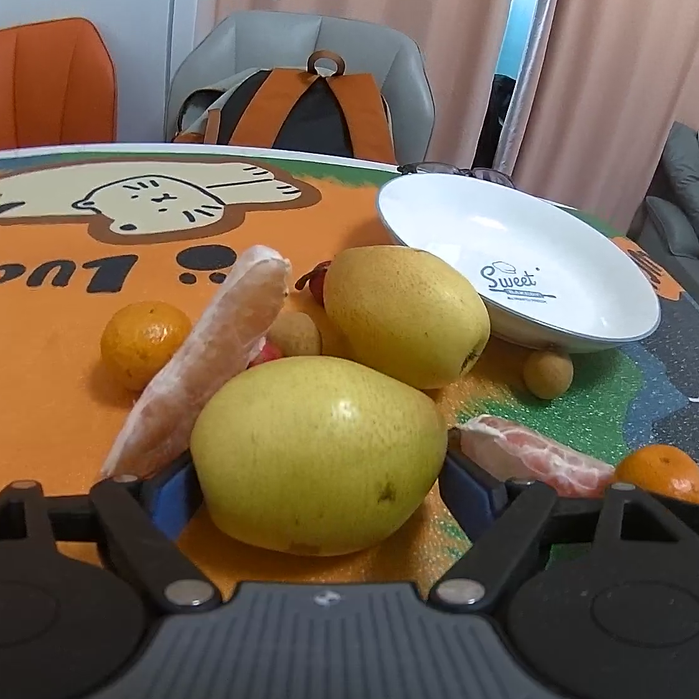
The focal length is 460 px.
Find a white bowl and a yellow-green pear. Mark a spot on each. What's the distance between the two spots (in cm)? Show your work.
White bowl: pixel (553, 281), depth ≈ 31.0 cm
Yellow-green pear: pixel (314, 455), depth ≈ 10.9 cm
Offset across the image ≈ 18.5 cm
Depth offset = 31.0 − 10.9 = 20.1 cm
Distance = √(offset across the image² + depth offset²) = √(18.5² + 20.1²) = 27.3 cm
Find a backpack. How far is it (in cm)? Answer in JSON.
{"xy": [307, 109], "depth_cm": 65.3}
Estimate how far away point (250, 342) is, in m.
0.15
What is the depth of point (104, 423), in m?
0.17
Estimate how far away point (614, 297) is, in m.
0.28
